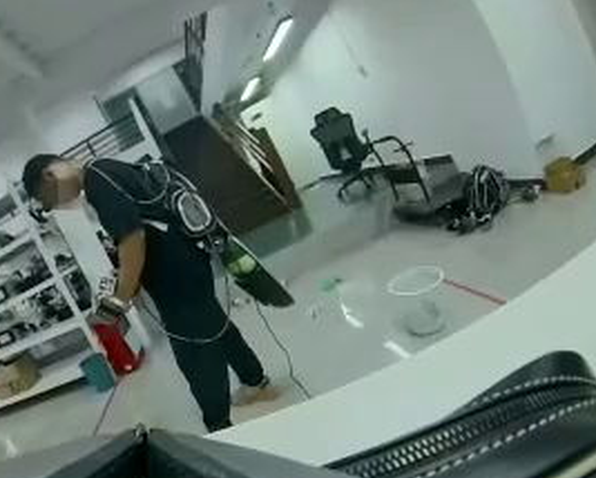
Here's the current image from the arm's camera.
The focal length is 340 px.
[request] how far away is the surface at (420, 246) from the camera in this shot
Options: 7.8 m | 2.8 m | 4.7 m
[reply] 2.8 m
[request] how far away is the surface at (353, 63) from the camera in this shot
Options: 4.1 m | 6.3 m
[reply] 4.1 m
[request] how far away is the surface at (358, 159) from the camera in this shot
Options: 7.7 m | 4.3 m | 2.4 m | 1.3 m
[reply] 4.3 m
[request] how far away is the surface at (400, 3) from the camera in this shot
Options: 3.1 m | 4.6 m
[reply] 3.1 m
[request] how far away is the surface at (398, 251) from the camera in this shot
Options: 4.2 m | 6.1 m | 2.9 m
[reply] 2.9 m
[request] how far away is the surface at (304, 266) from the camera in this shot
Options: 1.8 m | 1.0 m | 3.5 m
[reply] 3.5 m
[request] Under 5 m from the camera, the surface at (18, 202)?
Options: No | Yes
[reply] Yes
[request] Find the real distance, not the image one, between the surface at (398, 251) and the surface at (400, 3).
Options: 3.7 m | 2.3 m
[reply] 2.3 m
